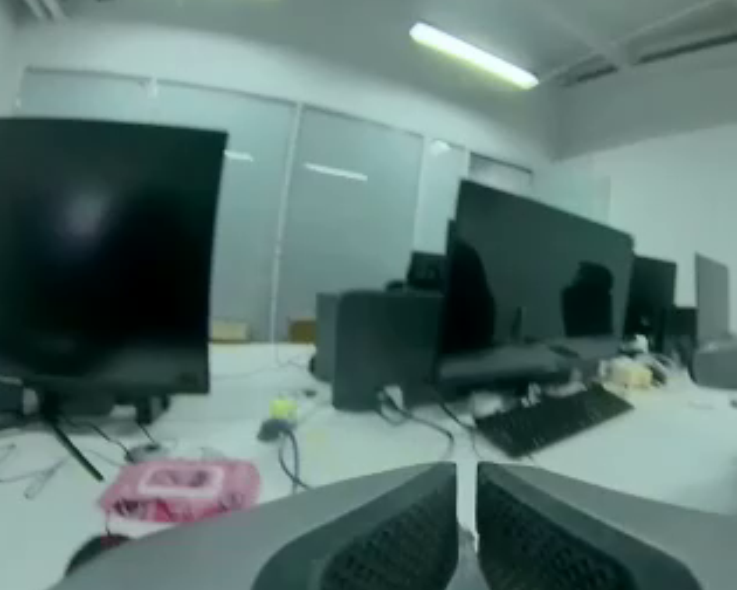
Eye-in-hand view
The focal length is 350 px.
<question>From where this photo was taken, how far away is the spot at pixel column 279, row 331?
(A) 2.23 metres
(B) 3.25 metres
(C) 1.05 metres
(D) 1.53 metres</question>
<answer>(B)</answer>
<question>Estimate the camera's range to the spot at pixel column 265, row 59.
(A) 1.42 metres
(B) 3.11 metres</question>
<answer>(B)</answer>
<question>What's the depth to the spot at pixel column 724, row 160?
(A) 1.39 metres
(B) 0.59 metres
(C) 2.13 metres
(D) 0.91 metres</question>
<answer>(C)</answer>
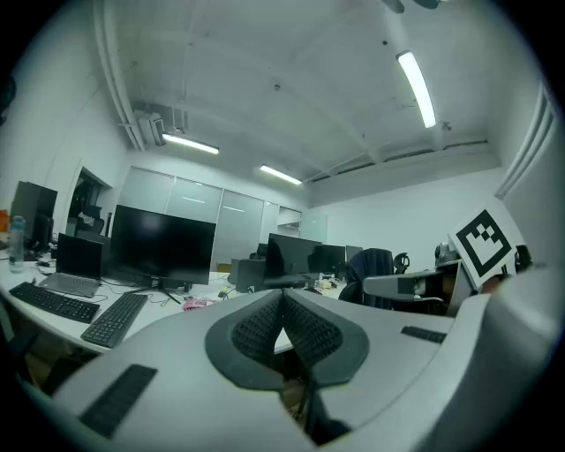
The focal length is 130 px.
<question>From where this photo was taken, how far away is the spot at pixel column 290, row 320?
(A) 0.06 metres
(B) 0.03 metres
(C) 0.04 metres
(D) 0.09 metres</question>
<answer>(D)</answer>
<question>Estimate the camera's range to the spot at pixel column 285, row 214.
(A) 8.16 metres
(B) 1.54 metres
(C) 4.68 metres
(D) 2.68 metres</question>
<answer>(C)</answer>
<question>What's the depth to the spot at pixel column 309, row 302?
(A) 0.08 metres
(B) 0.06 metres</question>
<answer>(A)</answer>
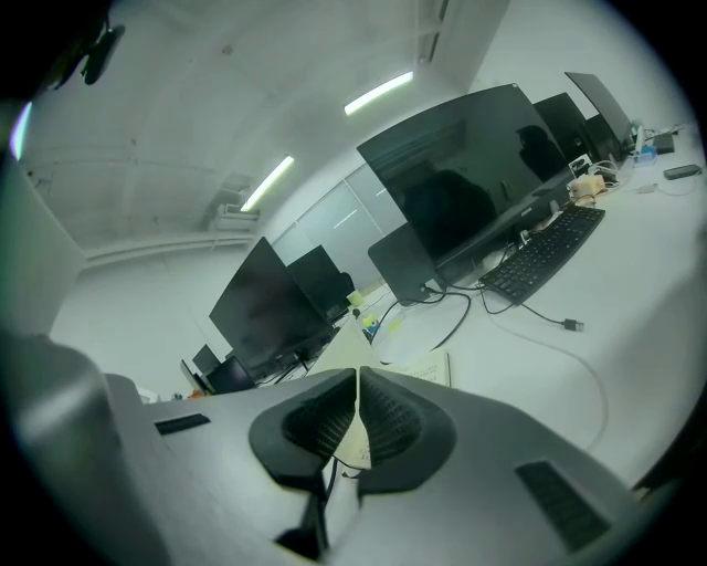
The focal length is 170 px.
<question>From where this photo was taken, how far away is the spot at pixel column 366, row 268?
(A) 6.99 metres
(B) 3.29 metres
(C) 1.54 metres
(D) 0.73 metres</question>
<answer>(B)</answer>
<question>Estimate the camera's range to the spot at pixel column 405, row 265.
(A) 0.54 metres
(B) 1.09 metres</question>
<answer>(A)</answer>
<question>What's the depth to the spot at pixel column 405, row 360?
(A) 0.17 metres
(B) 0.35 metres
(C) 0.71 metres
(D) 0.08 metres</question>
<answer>(B)</answer>
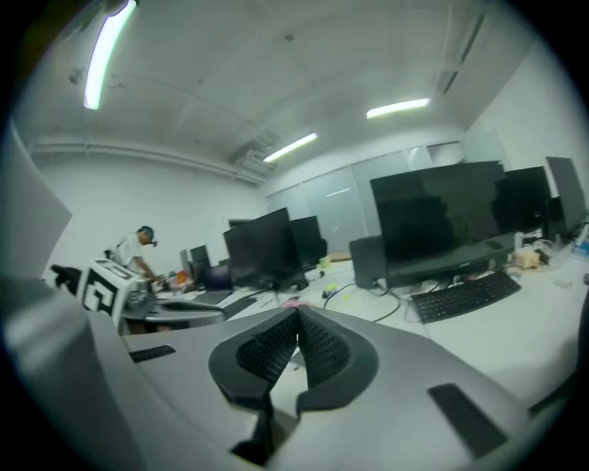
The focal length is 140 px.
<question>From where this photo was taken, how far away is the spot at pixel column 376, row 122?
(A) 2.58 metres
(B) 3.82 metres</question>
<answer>(A)</answer>
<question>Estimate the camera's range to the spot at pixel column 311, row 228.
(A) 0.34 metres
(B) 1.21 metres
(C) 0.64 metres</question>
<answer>(B)</answer>
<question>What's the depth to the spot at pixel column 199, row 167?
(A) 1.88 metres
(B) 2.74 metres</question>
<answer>(B)</answer>
